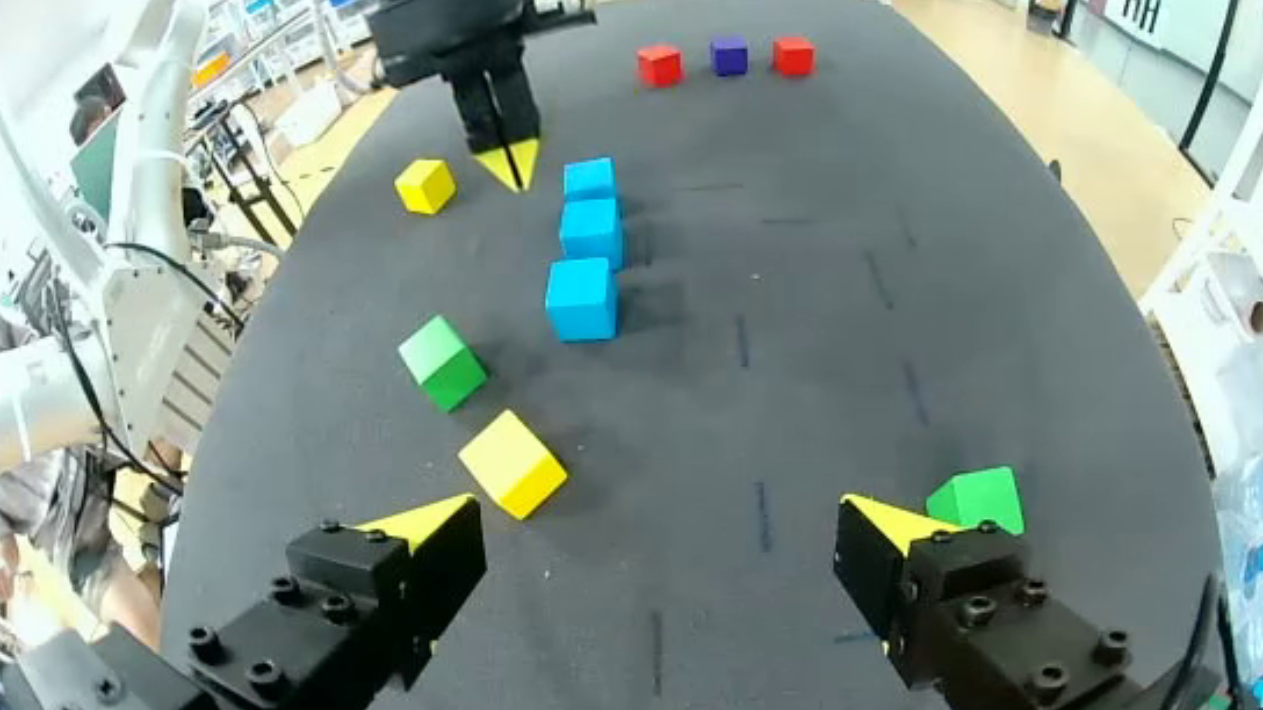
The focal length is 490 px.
### Distance from the green cube at (442, 365) to the blue cube at (581, 300)? Give it in cm. Digits only.
7.4

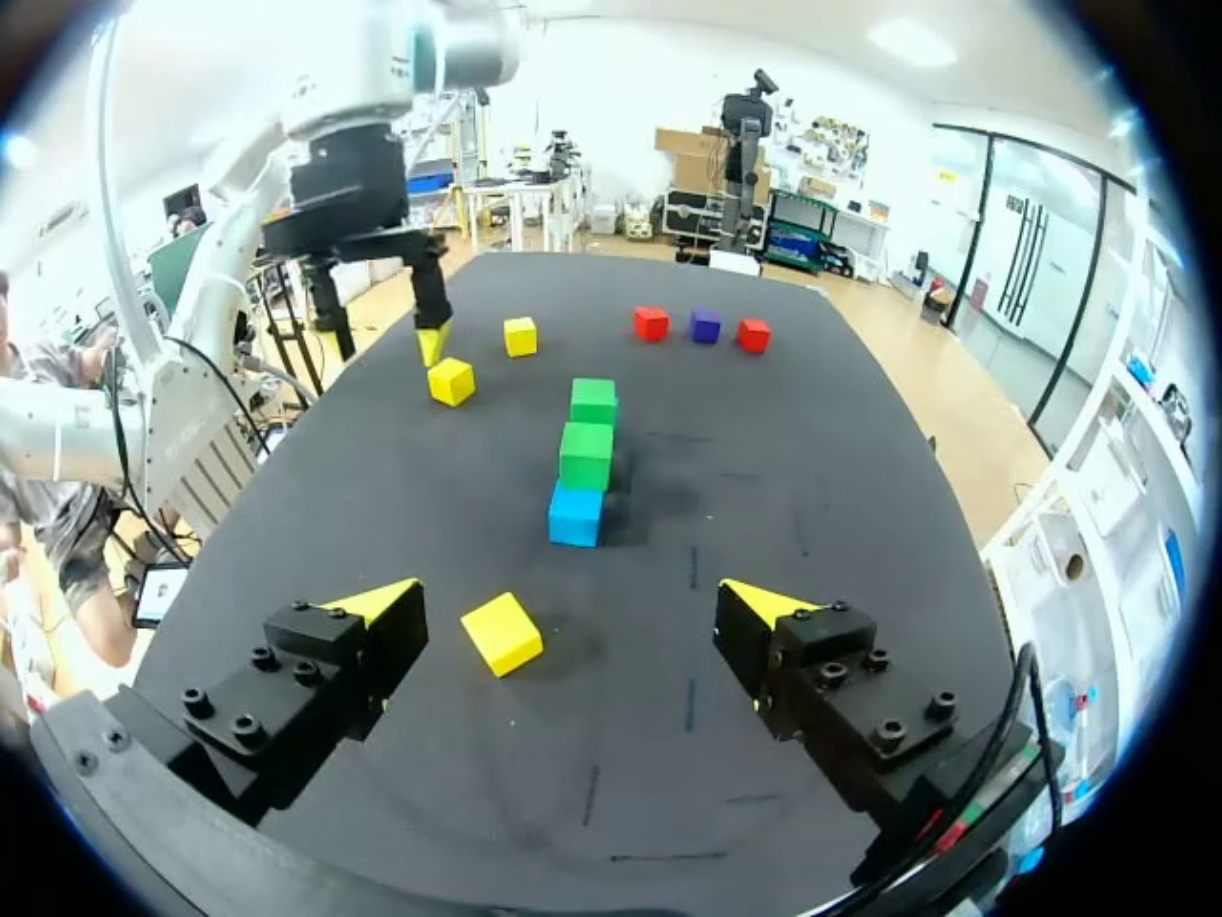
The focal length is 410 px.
### Distance from the purple cube at (707, 325) to the green cube at (587, 444)? Give it in cm. Digits only.
28.5

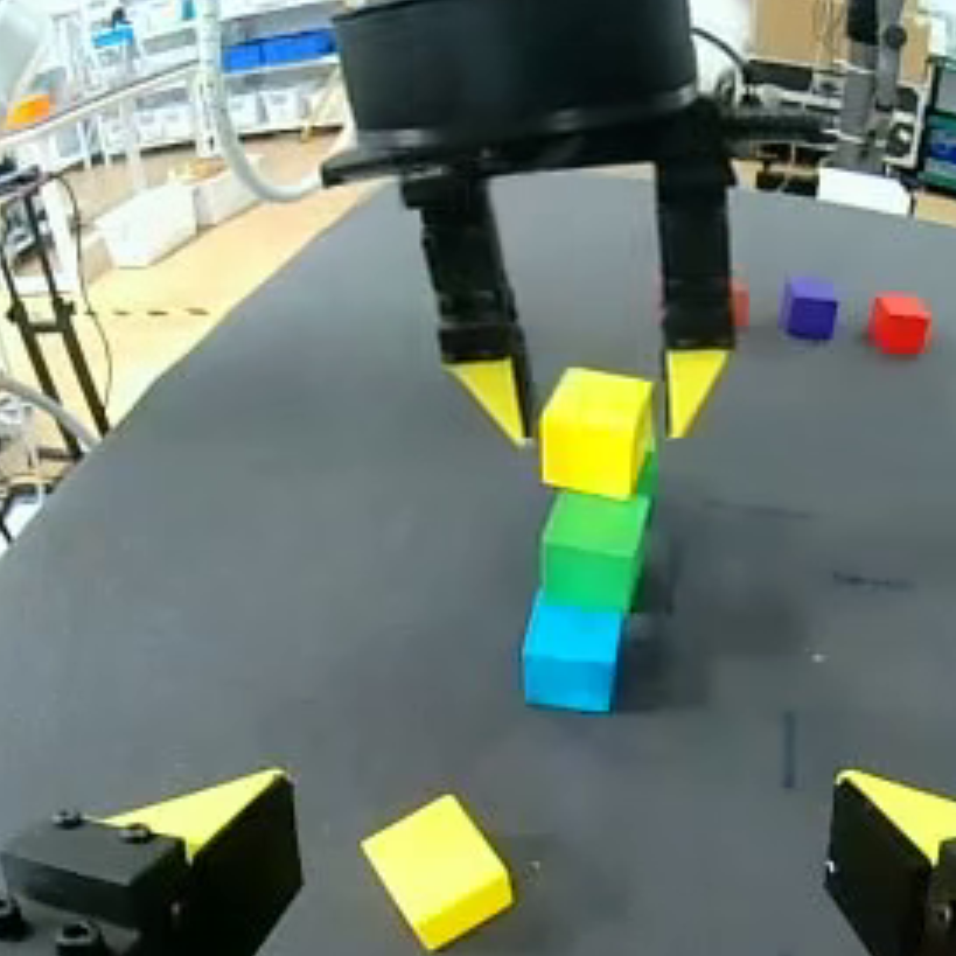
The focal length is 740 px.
### Distance from the purple cube at (814, 306) to the yellow cube at (439, 866)? Give it in cm. Digits only.
39.4

